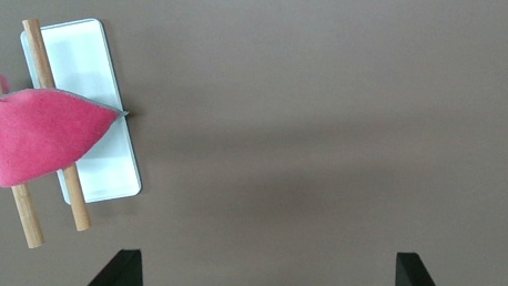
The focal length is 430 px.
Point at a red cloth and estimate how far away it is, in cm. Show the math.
Location: (34, 132)
Edge pixels: (43, 174), (47, 89)
Apparent size = sqrt((47 - 43)^2 + (174 - 89)^2) = 85 px
Physical size ≈ 9.1 cm
Distance from the camera = focal length * physical size / apparent size = 430 * 9.1 / 85 = 46.0 cm
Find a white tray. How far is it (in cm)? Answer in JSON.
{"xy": [77, 46], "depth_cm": 55.8}
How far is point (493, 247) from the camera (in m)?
0.595
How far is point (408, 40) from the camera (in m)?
0.552
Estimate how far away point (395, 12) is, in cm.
54.6
